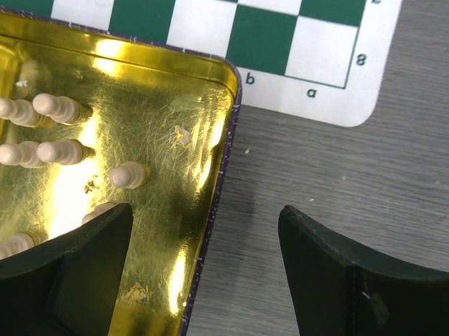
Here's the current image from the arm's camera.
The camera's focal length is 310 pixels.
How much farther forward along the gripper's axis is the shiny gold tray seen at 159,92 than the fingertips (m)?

About 0.078 m, forward only.

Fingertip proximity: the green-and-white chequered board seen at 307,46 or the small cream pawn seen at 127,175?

the small cream pawn

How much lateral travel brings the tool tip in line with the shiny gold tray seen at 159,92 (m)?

Should be 0.027 m to the left.

